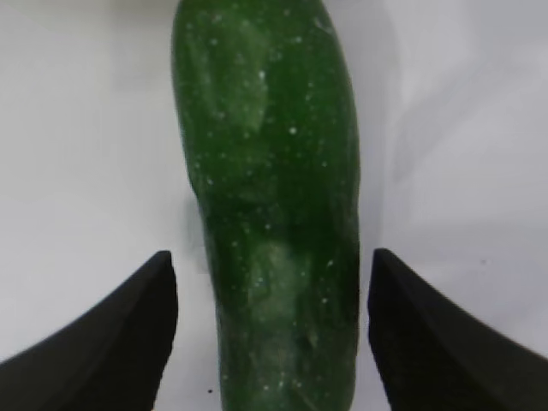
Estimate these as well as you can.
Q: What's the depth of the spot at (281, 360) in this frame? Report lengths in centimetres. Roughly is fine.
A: 11 centimetres
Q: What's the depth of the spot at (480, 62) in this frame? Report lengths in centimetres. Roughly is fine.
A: 15 centimetres
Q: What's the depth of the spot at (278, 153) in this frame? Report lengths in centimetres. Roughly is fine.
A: 10 centimetres
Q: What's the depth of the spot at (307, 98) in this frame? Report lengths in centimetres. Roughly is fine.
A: 10 centimetres
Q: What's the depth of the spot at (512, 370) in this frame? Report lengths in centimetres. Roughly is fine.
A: 7 centimetres
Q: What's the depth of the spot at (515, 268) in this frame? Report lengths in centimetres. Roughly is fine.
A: 19 centimetres
